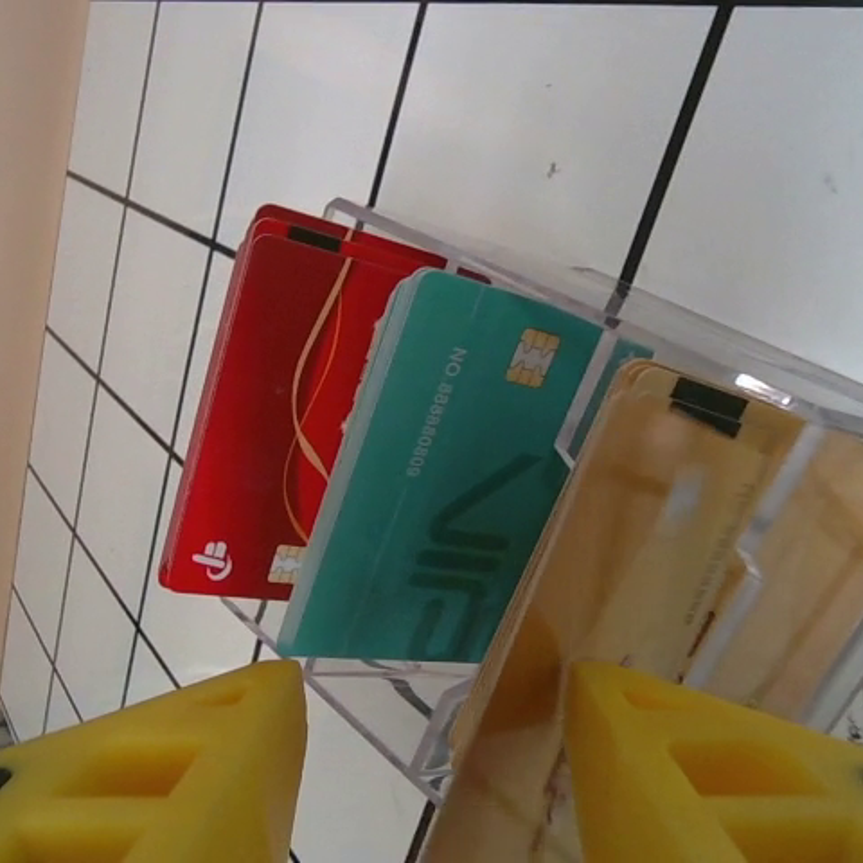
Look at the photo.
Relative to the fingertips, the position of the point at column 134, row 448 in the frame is higher.
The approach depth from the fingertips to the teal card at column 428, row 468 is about 5.0 cm.
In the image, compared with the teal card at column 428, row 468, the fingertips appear lower.
